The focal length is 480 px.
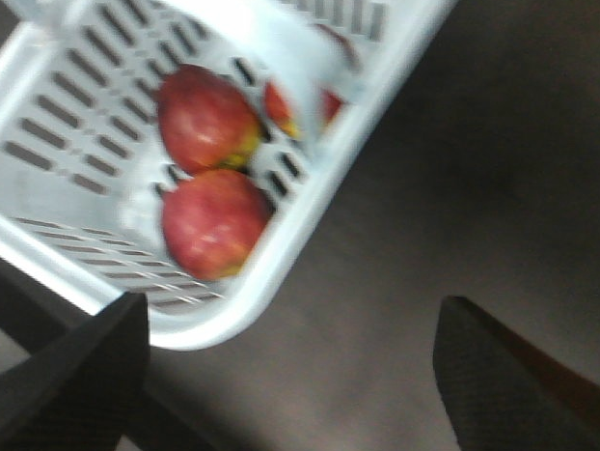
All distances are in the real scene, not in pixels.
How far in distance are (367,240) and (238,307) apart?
6.58 inches

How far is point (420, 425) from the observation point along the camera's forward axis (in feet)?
1.141

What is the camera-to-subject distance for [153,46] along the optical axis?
326mm

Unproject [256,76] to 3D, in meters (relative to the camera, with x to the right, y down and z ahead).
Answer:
(-0.036, -0.122, 0.388)

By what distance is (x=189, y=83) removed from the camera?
333mm

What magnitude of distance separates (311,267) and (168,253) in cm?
11.0

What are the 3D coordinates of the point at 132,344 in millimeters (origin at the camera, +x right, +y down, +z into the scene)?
(-33, 23, 96)

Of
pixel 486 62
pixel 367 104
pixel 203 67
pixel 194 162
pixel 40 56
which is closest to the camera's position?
pixel 367 104

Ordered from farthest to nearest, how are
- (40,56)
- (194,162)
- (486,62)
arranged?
(486,62), (194,162), (40,56)

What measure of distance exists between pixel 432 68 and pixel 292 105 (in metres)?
0.275

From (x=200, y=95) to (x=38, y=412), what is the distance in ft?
0.943

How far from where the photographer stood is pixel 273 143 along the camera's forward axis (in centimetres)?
38.2

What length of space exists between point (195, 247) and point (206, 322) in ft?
0.278

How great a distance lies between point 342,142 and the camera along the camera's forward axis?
0.231m

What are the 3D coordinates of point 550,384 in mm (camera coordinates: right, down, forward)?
(41, 26, 81)

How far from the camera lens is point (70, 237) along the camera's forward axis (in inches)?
11.90

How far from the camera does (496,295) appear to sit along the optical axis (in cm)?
35.5

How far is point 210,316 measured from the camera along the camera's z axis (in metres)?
0.236

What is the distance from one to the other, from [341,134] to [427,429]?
0.232 m

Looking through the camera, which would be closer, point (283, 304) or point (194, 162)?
point (194, 162)

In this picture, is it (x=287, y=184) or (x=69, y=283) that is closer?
(x=69, y=283)

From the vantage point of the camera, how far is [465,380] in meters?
0.099

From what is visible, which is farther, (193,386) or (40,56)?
(193,386)
